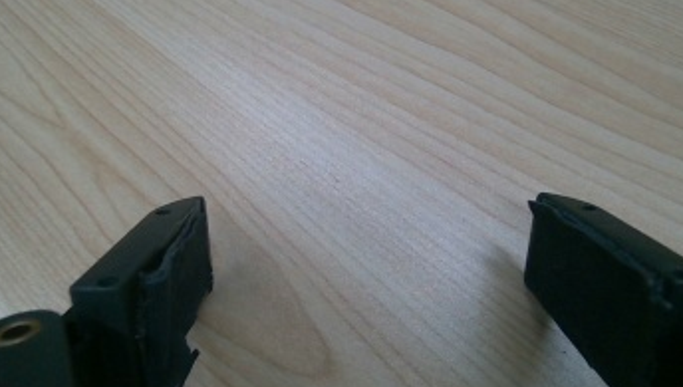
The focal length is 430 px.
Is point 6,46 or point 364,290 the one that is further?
point 6,46

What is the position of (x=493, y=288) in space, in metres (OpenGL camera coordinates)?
(0.036, -0.023, -0.103)

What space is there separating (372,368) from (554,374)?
40 millimetres

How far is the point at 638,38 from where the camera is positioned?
0.478ft

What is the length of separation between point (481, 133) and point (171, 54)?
100 mm

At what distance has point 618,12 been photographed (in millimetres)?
152

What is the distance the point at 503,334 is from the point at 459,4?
112 millimetres

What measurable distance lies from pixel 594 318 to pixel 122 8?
0.164 m

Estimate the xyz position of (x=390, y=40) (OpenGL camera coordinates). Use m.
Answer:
(0.016, 0.050, -0.142)

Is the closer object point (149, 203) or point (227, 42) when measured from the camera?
point (149, 203)

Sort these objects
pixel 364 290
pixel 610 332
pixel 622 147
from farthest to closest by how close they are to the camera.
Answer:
1. pixel 622 147
2. pixel 364 290
3. pixel 610 332

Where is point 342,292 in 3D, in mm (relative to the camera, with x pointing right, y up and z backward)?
(0, -23, -101)

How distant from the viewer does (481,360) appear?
0.311 feet

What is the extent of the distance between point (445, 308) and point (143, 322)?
66 mm

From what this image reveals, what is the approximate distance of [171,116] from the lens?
0.125 meters

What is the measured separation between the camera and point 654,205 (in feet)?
0.376

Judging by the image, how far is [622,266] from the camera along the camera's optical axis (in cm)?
6.5

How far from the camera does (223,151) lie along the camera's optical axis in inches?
4.71

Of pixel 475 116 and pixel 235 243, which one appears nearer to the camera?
pixel 235 243

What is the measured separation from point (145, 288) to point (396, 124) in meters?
0.085

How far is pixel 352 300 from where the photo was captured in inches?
3.96

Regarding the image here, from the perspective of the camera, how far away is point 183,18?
146 mm

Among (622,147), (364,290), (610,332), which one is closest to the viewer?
(610,332)
